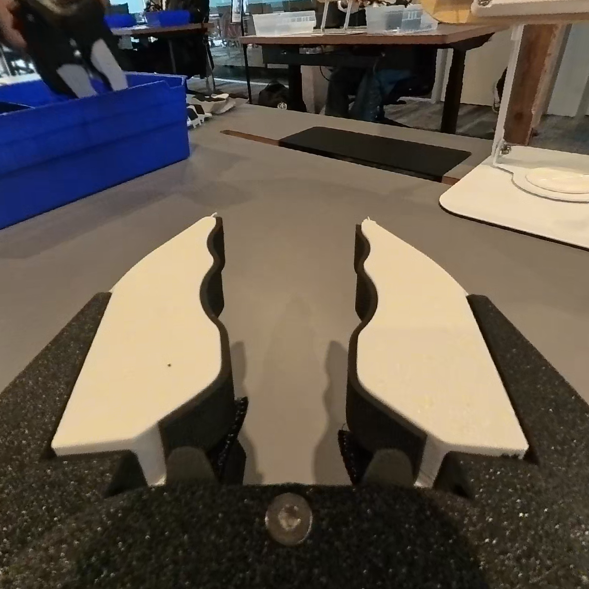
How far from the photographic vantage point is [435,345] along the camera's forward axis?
0.262 ft

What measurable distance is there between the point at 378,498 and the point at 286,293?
8.75 inches

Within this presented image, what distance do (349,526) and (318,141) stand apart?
55.8 cm

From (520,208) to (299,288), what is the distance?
0.737 feet

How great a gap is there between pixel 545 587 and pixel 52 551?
5.6 centimetres

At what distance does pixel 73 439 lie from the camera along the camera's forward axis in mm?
64

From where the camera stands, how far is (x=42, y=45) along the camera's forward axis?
36.8 cm

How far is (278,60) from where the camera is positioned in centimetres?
200.8

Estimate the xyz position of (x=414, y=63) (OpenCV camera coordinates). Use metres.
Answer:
(0.506, -0.984, 1.534)

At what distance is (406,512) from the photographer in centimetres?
5.2

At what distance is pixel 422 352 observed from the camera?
78 mm

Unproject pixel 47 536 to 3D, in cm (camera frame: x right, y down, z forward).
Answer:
(-3.0, 2.9, 5.0)

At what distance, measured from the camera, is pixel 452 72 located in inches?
67.84

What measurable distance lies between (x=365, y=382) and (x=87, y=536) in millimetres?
46

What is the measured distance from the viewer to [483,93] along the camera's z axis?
3.337 metres

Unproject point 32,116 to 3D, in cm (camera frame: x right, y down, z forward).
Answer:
(-24.4, -16.8, 34.1)

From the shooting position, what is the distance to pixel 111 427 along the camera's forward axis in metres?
0.065

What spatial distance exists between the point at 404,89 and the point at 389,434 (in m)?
2.531
